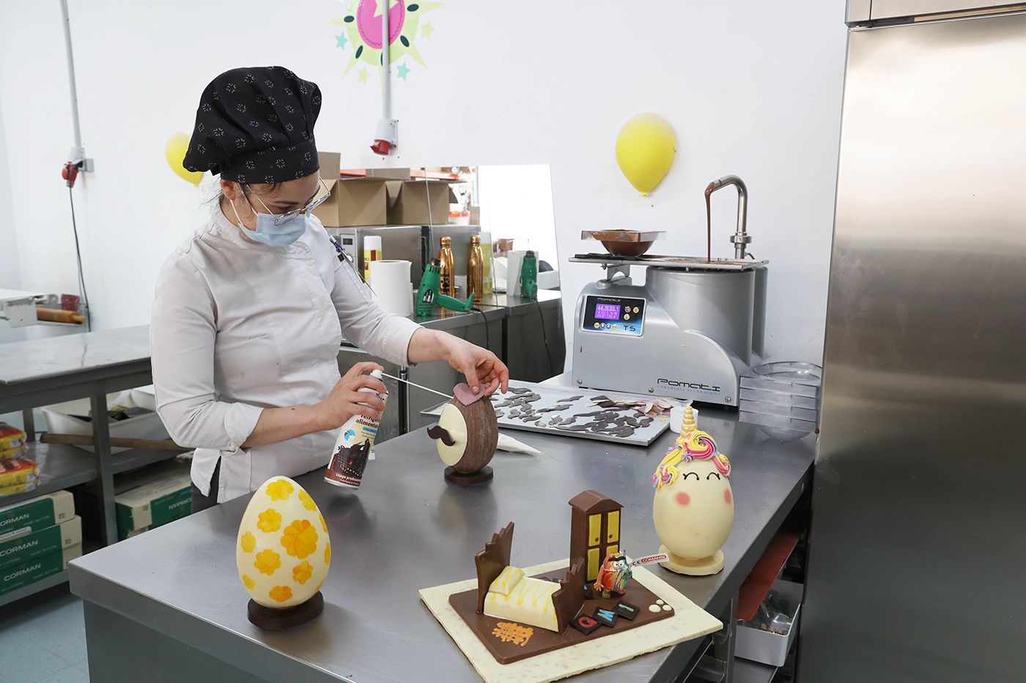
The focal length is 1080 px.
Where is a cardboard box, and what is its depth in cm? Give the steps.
Location: (357, 202)
Edge pixels: (314, 214), (399, 189)
Span in pixels = √((399 − 314)² + (214 − 189)²) = 89 px
True span ≈ 28.4 cm
Distance from the camera = focal length × true span ÷ span in pixels = 1080 × 28.4 ÷ 89 = 344.6 cm
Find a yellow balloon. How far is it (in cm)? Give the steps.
Location: (646, 151)
Edge pixels: (641, 195), (649, 113)
Span in pixels = √((649 − 641)² + (195 − 113)²) = 82 px
True span ≈ 21.9 cm
Distance from the camera = focal length × true span ÷ span in pixels = 1080 × 21.9 ÷ 82 = 288.4 cm
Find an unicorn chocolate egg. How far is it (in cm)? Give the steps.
Location: (694, 501)
Edge pixels: (689, 407), (694, 573)
Span in pixels = √((694 − 689)² + (573 − 407)²) = 166 px
True span ≈ 25.0 cm
Distance from the camera = focal length × true span ÷ span in pixels = 1080 × 25.0 ÷ 166 = 162.7 cm
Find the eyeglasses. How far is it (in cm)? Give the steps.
Location: (297, 212)
Edge pixels: (248, 201), (330, 194)
Span in pixels = √((330 − 248)² + (201 − 194)²) = 82 px
True span ≈ 15.7 cm
Distance from the camera = focal length × true span ÷ span in pixels = 1080 × 15.7 ÷ 82 = 206.8 cm
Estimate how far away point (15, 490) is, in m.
3.133
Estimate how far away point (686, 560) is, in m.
1.636
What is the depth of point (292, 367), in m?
2.053
